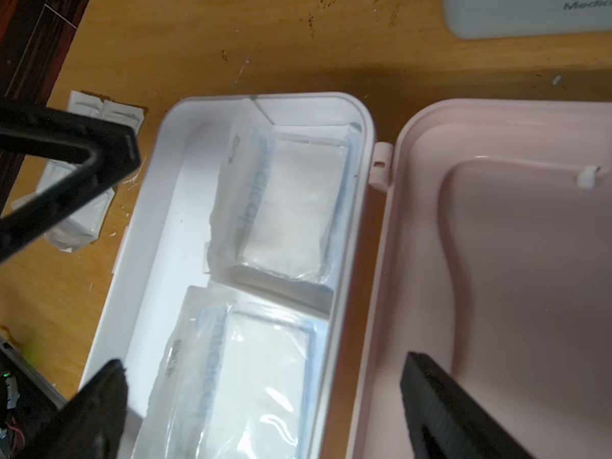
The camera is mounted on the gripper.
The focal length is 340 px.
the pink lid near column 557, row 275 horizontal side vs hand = right
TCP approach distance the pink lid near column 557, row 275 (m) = 0.05
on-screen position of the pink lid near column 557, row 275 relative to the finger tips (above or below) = above
